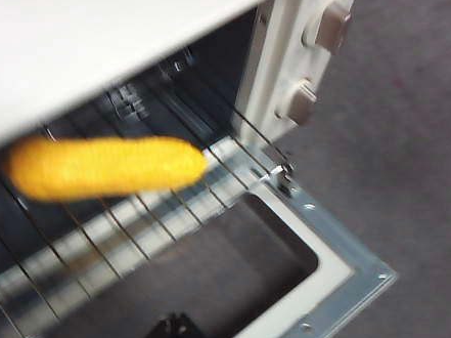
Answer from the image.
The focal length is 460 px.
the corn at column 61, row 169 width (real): 3.5 cm
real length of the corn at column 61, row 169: 12.7 cm
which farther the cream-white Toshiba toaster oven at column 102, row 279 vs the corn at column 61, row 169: the cream-white Toshiba toaster oven
